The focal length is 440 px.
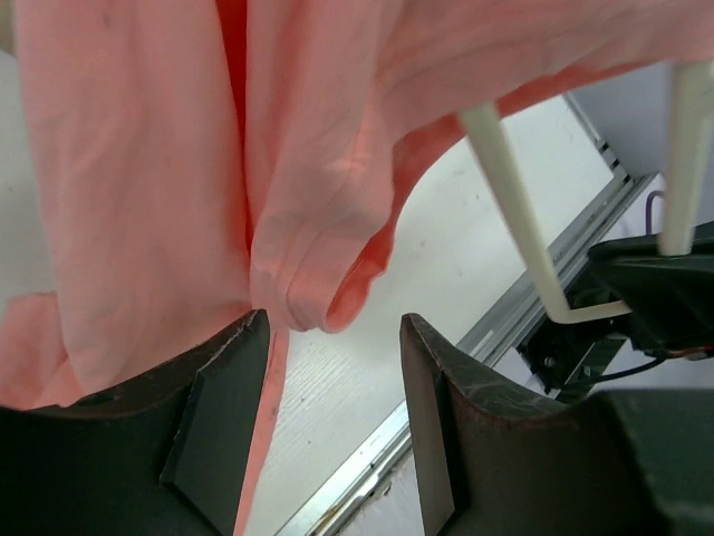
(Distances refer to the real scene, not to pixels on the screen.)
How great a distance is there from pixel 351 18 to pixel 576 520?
0.12 metres

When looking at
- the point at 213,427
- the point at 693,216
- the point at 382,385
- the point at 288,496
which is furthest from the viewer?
the point at 382,385

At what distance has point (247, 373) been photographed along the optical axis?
12.0cm

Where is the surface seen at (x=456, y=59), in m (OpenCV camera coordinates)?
(0.030, -0.059, 0.120)

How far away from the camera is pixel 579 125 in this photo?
609mm

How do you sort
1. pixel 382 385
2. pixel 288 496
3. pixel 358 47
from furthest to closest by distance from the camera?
pixel 382 385 > pixel 288 496 > pixel 358 47

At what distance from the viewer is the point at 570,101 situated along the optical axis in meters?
0.62

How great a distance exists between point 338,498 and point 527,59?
382 mm

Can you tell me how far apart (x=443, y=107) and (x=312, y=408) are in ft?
1.04

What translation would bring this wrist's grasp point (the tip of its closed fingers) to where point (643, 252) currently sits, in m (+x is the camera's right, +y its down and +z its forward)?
(0.150, -0.026, 0.063)

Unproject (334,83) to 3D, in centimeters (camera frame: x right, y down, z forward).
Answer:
(-0.4, -5.3, 12.1)

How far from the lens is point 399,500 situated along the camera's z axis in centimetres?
40.9

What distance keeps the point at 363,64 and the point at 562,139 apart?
0.56 meters

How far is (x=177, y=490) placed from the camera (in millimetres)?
74

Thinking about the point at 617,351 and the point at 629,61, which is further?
the point at 617,351

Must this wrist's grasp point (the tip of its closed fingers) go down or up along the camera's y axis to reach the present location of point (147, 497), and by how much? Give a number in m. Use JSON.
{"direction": "down", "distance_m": 0.018}

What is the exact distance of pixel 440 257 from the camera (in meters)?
0.48

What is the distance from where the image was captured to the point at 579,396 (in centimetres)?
52.2

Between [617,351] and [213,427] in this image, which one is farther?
[617,351]

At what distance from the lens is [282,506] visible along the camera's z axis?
0.37 m

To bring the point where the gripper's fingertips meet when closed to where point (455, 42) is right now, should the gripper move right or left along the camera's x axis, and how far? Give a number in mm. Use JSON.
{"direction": "right", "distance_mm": 34}

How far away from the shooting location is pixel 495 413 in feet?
0.21

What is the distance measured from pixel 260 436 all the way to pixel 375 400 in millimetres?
114

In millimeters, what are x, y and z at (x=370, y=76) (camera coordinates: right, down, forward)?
(6, -56, 124)

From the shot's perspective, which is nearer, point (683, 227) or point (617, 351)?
point (683, 227)

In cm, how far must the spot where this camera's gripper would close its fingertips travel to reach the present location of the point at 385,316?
29.2

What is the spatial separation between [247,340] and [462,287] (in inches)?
15.38
